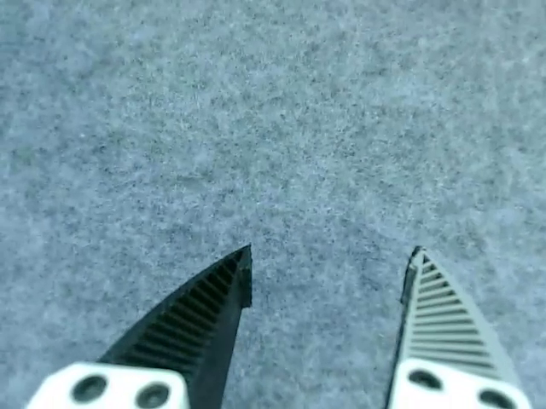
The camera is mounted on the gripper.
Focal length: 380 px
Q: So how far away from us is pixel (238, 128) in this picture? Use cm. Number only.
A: 13.7
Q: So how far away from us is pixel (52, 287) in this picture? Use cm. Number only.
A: 13.5
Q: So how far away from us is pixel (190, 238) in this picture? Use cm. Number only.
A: 13.5
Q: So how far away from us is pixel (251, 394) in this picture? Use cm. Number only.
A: 13.2
